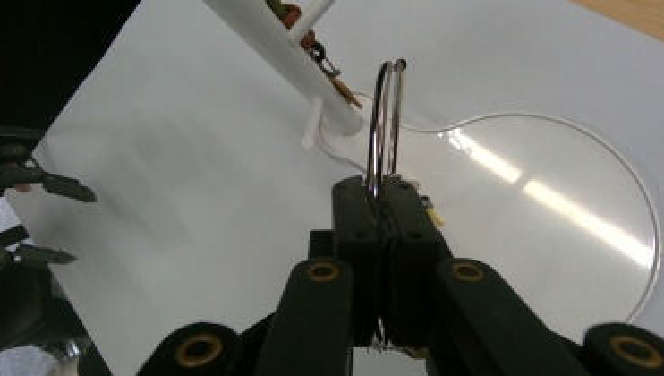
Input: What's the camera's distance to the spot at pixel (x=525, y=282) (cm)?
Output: 25.4 centimeters
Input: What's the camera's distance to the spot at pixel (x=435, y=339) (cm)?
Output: 7.5 centimeters
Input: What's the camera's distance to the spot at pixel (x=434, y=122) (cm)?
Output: 30.5 centimeters
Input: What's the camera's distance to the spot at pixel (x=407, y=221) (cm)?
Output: 8.7 centimeters
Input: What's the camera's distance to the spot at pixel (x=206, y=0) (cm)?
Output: 16.0 centimeters
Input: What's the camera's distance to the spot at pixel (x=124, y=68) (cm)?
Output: 45.4 centimeters
